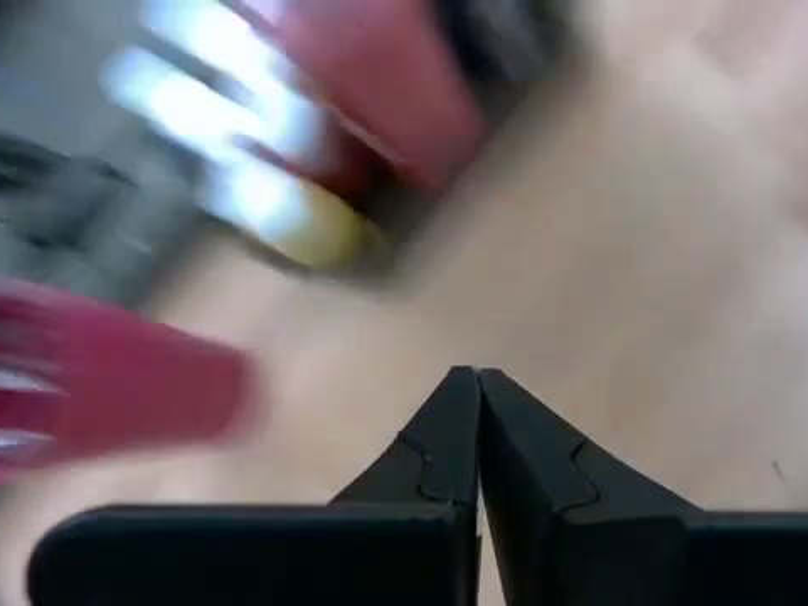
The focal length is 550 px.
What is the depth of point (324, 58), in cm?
17.7
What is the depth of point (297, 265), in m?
0.306
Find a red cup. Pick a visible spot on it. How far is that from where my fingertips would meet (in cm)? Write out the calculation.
Where the fingertips would meet: at (475, 403), depth ≈ 11.0 cm
Red cup: at (86, 388), depth ≈ 21.3 cm
Forward = object depth − fingertip depth = 21.3 − 11.0 = 10.3 cm
Right of the fingertips ≈ -14.3 cm
Down from the fingertips ≈ 1.2 cm
Distance = √(forward² + right² + down²) = √(10.3² + (-14.3)² + 1.2²) = 17.7 cm
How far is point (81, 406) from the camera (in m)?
0.213
